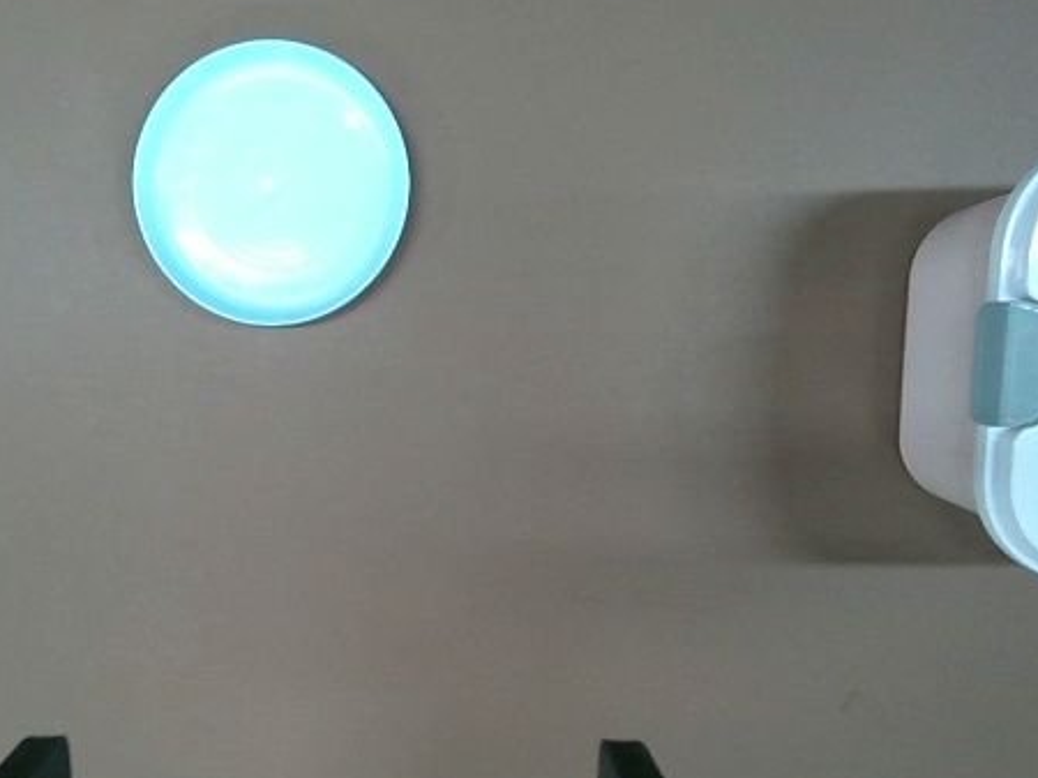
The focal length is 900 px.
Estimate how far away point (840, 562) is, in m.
0.63
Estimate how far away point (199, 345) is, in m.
0.63
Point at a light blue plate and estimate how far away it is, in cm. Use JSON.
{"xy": [273, 155], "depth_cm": 60.4}
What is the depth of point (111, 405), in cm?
63.5
